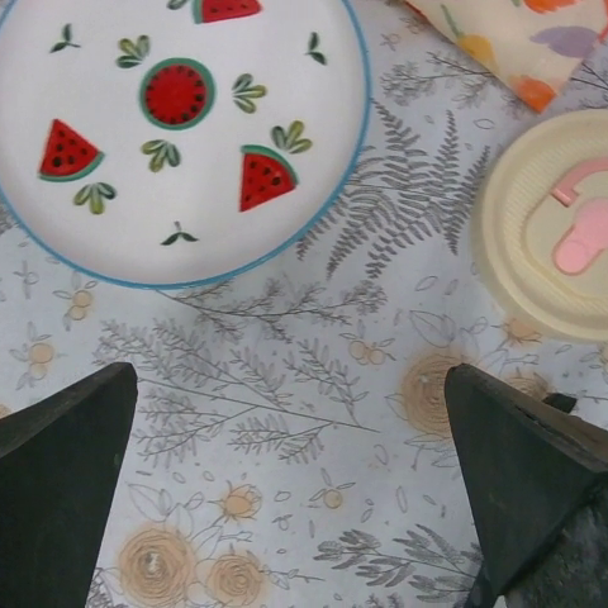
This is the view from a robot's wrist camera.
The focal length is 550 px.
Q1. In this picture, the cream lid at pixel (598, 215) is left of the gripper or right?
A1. Right!

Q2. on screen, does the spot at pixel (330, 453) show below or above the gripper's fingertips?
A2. In the frame, the spot at pixel (330, 453) is below the gripper's fingertips.

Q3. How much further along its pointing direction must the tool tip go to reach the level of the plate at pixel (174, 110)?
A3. 189mm forward.

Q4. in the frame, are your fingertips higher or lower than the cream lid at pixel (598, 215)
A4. The fingertips are lower in the frame.

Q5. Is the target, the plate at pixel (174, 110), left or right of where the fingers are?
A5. Left, as far as I can tell.

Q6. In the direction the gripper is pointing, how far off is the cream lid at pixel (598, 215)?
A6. Around 123mm to go.

